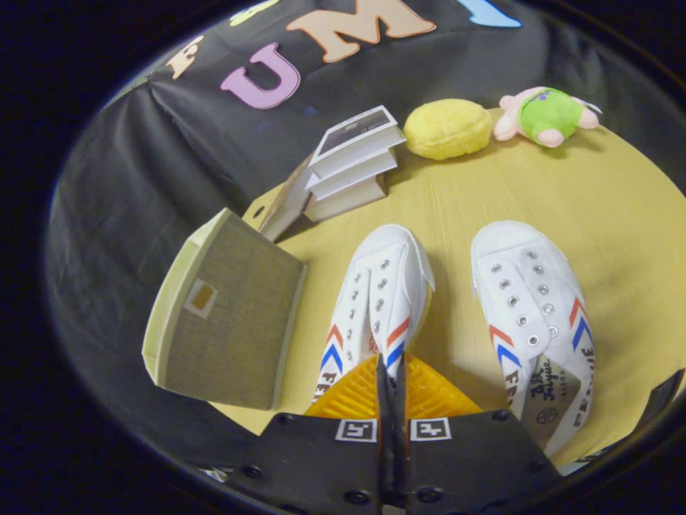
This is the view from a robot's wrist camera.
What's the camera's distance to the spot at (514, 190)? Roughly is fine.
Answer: Somewhere near 24 centimetres.
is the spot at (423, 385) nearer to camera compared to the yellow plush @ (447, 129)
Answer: Yep
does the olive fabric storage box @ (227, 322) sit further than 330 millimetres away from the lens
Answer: Nope
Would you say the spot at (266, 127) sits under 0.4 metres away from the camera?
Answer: Nope
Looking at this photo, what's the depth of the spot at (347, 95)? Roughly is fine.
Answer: 61 centimetres from the camera.
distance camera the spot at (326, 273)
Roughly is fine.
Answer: Close to 35 centimetres.
